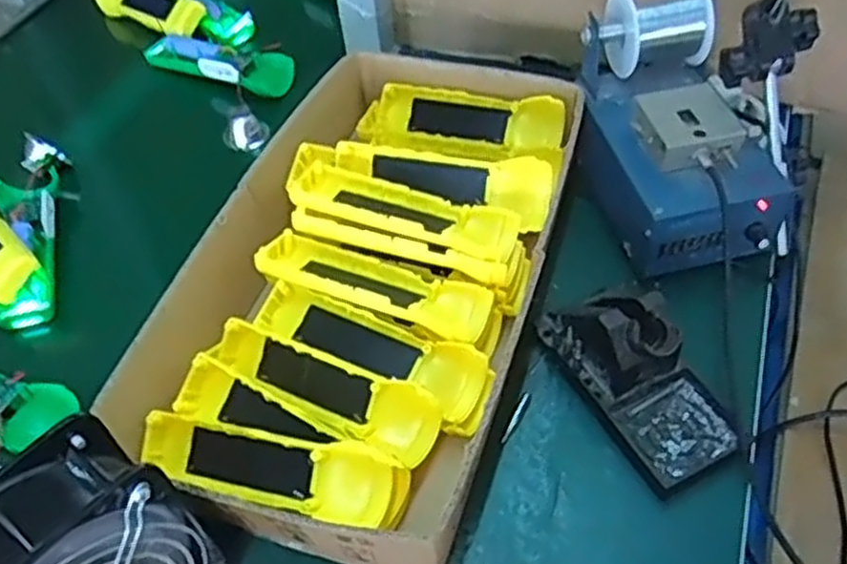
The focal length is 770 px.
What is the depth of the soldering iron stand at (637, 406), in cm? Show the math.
Endpoints: (589, 297), (703, 473)
Physical size: about 14.0 cm
Apparent size = sqrt((703 - 589)^2 + (473 - 297)^2) = 210 px
Distance from the camera = focal length * physical size / apparent size = 770 * 14.0 / 210 = 51.3 cm
